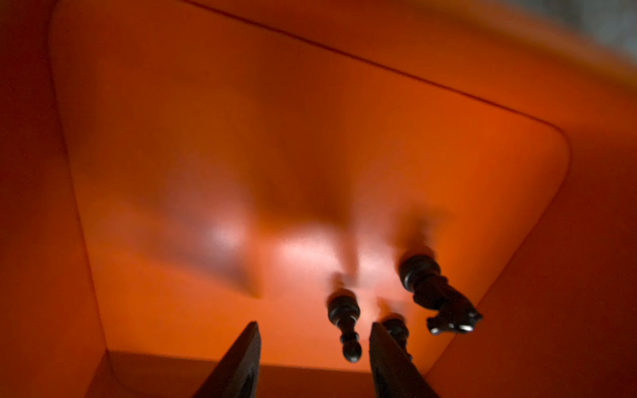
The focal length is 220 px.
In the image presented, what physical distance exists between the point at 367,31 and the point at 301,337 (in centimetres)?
12.7

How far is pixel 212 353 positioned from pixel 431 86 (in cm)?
15.1

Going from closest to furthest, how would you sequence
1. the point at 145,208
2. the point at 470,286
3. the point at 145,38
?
the point at 145,38 < the point at 145,208 < the point at 470,286

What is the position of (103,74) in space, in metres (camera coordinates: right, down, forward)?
(-0.062, -0.036, 0.066)

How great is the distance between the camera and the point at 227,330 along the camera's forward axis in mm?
113

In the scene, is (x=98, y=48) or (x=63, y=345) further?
(x=63, y=345)

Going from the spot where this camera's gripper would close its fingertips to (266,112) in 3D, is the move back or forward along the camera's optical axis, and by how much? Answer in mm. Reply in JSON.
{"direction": "back", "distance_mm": 21}

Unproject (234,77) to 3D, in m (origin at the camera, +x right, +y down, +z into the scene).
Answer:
(-0.024, -0.036, 0.068)

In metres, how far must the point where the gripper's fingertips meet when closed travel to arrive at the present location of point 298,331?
0.026

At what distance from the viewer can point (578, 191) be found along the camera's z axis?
0.284ft

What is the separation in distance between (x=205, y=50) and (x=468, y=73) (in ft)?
0.269

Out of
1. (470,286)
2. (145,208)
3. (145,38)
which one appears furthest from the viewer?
(470,286)

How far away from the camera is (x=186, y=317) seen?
0.108m

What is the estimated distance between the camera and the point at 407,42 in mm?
68

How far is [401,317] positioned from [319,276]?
0.052 metres

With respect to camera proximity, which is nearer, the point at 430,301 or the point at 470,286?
the point at 430,301

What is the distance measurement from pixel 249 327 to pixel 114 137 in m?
0.078

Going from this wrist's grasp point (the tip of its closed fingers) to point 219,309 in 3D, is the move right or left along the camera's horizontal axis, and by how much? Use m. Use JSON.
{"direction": "left", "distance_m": 0.044}

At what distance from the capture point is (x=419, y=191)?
3.47 inches

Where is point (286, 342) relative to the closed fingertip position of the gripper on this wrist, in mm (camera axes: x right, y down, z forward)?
(-14, 18, 26)

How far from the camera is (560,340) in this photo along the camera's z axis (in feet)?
0.272

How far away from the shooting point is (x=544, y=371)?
0.085 metres

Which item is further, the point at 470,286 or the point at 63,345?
the point at 470,286

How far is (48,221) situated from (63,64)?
0.045 meters

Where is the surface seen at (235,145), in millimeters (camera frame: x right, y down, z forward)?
(-27, -19, 76)

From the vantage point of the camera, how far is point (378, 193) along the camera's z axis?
0.286ft

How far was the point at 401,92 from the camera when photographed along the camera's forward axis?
7.3 centimetres
